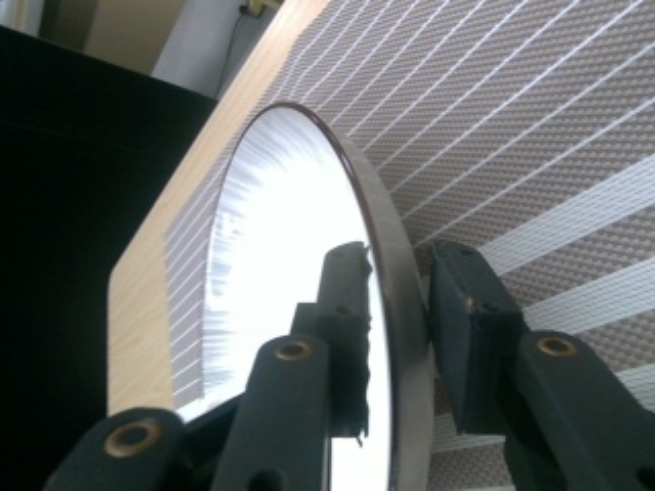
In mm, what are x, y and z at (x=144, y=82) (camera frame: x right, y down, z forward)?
(-479, -428, 1199)

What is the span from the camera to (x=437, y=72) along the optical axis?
16.2cm

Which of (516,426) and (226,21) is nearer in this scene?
(516,426)

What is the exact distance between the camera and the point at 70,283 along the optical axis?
3.890 ft

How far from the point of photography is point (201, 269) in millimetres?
328

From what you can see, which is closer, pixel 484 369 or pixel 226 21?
pixel 484 369

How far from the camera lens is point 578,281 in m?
0.115

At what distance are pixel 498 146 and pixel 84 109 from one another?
4.176ft

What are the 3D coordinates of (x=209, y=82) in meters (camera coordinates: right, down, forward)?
(-0.491, -0.685, 1.903)

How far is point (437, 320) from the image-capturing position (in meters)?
0.091

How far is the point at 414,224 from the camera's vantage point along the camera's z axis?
0.165m

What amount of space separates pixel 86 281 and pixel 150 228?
2.944ft

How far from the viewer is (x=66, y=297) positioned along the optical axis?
46.06 inches

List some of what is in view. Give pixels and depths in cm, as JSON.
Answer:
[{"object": "plate", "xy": [273, 254], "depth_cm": 22.5}]

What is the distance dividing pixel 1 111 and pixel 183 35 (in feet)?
2.879

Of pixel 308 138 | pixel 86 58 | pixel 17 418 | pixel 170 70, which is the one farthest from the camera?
pixel 170 70

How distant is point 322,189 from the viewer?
196mm

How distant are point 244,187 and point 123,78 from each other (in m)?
1.145
